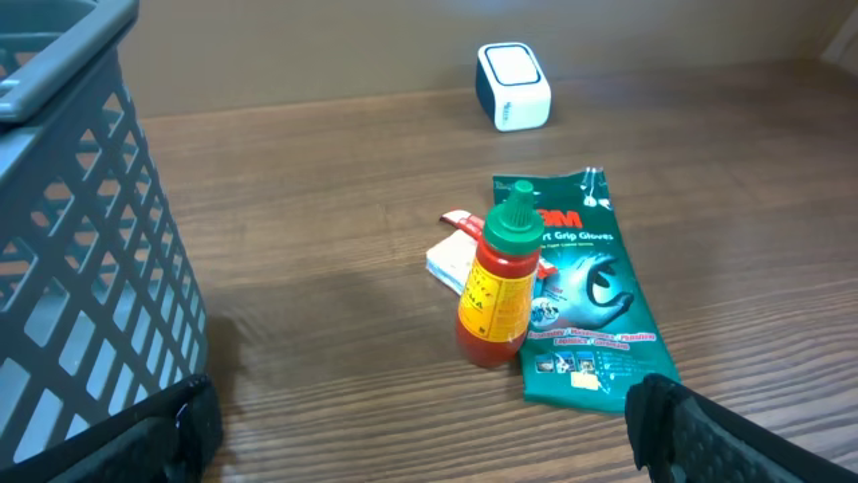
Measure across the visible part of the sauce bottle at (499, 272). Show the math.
Actual size ≈ 4.4 cm
Edge pixels: (471, 267), (532, 279)
Size in pixels = sqrt((532 - 471)^2 + (279 - 267)^2) = 62 px
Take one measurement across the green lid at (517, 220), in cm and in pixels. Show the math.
Actual size ≈ 3.7 cm
Edge pixels: (499, 204), (541, 242)
Size in pixels = sqrt((541 - 499)^2 + (242 - 204)^2) = 57 px
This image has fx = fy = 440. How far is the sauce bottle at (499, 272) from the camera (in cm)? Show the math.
Distance = focal length * actual size / size in pixels = 440 * 4.4 / 62 = 31.2 cm
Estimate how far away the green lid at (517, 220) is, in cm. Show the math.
Distance = focal length * actual size / size in pixels = 440 * 3.7 / 57 = 28.6 cm
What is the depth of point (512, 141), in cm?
64.2
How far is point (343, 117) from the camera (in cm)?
68.1
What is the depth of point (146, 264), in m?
0.258
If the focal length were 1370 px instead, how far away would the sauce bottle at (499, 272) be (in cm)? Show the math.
Distance = focal length * actual size / size in pixels = 1370 * 4.4 / 62 = 97.2 cm
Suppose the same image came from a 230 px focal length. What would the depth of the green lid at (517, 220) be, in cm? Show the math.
Distance = focal length * actual size / size in pixels = 230 * 3.7 / 57 = 14.9 cm
